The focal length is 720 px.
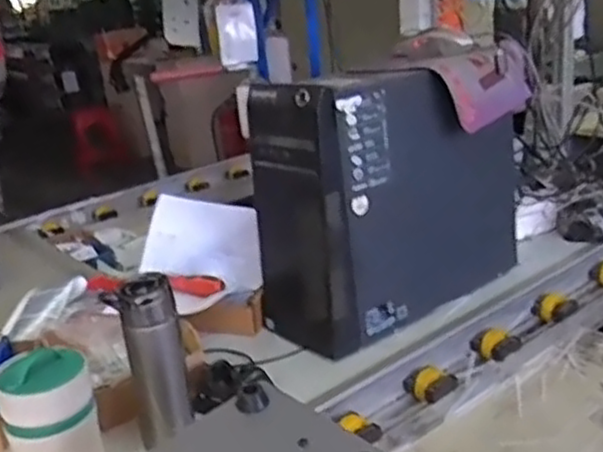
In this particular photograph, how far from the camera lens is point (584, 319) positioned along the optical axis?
4.075 feet

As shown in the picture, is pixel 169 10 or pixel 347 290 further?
pixel 169 10

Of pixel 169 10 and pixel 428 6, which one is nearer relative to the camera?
pixel 169 10

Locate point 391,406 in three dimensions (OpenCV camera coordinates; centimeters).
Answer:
(11.9, 24.0, 96.3)

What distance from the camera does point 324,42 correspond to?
145.3cm

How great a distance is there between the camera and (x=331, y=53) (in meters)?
1.457

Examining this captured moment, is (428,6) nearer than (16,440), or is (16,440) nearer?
(16,440)

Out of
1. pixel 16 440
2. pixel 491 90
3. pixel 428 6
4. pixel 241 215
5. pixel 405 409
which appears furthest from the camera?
pixel 428 6

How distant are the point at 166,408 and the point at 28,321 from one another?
1.276 feet

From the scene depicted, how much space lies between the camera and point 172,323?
0.812m

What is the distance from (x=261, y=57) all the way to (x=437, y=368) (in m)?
0.701

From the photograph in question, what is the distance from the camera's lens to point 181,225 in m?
1.218

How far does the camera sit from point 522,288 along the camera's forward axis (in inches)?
47.06

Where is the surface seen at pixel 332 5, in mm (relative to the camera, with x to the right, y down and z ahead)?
(61, -443, 1440)

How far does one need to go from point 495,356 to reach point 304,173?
40.0 cm

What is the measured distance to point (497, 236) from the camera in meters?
1.223

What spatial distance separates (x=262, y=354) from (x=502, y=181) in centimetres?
47.8

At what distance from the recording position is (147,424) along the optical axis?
0.853 meters

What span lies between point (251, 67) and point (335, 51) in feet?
0.611

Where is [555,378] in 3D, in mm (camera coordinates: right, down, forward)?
(365, 220, 1056)

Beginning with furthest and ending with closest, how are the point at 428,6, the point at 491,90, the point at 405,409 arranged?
1. the point at 428,6
2. the point at 491,90
3. the point at 405,409

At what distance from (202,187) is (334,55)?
78.0 cm

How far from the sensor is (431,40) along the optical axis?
1.156m
